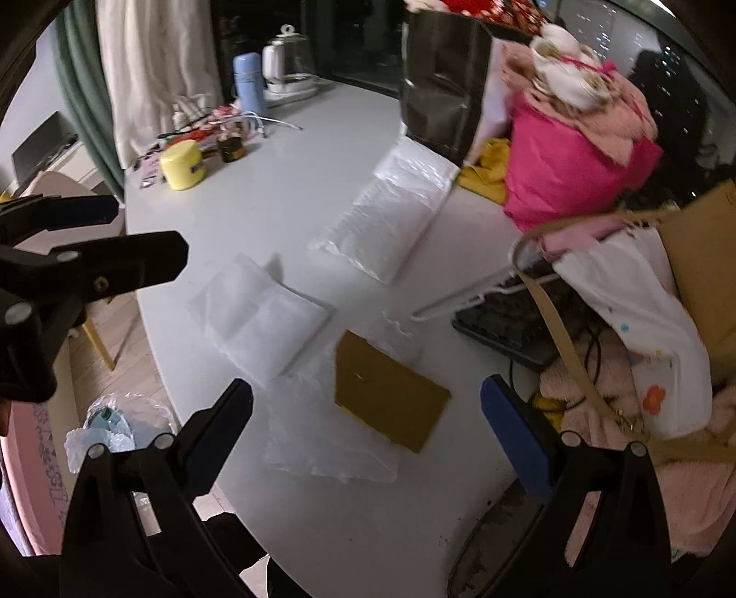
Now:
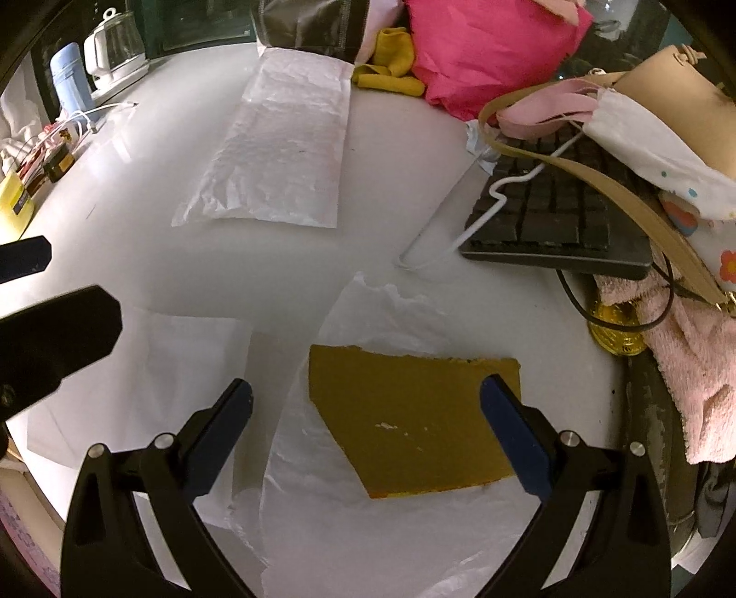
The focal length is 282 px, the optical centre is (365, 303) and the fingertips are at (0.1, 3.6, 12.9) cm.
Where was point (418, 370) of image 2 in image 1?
[385, 362]
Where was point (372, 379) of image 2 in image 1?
[363, 353]
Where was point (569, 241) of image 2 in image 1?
[502, 335]
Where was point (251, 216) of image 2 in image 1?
[349, 261]
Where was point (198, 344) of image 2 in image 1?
[299, 309]
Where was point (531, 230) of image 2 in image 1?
[486, 322]
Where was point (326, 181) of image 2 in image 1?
[395, 257]
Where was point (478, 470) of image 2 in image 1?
[388, 425]
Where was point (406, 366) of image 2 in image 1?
[383, 358]
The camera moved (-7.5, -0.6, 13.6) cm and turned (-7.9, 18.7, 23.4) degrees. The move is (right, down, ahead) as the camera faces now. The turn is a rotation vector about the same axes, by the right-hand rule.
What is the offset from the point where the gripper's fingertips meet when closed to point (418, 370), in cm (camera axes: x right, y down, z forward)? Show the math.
Match in image 1: (385, 362)
Lens distortion: small
Corrected for the turn = (385, 362) rotated by (7.9, -18.7, -23.4) degrees = (309, 330)
Disparity in x = 309 - 418 = -109 px
Pixels from centre = 309 - 365 = -56 px
Depth = (focal length * move right - pixels from centre * move ahead) / disparity = (282 * (-7.5) - (-56) * 13.6) / (-109) = (-2115 - (-761.6)) / (-109) = -1353.4 / (-109) = 12.4 cm
Right of the camera = (x - centre x) * depth / focal length = (418 - 365) * 12.4 / 282 = 2.3 cm
Down from the camera = (y - centre y) * depth / focal length = (370 - 303) * 12.4 / 282 = 2.9 cm
From the fingertips = (right, down, depth) - fingertips = (2.3, 2.9, 12.4) - (0.1, 3.6, 12.9) = (2.2, -0.7, -0.5) cm
Is that point where the fingertips would close? maybe
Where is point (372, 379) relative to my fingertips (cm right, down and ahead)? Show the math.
Match in image 1: (363, 353)
Lens distortion: small
Corrected for the turn = (363, 353) rotated by (7.9, -18.7, -23.4) degrees = (284, 331)
Disparity in x = 284 - 372 = -88 px
Pixels from centre = 284 - 365 = -81 px
Depth = (focal length * move right - pixels from centre * move ahead) / disparity = (282 * (-7.5) - (-81) * 13.6) / (-88) = (-2115 - (-1101.6)) / (-88) = -1013.4 / (-88) = 11.5 cm
Right of the camera = (x - centre x) * depth / focal length = (372 - 365) * 11.5 / 282 = 0.3 cm
Down from the camera = (y - centre y) * depth / focal length = (379 - 303) * 11.5 / 282 = 3.1 cm
From the fingertips = (right, down, depth) - fingertips = (0.3, 3.1, 11.5) - (0.1, 3.6, 12.9) = (0.2, -0.5, -1.4) cm
Is that point where the fingertips would close? yes
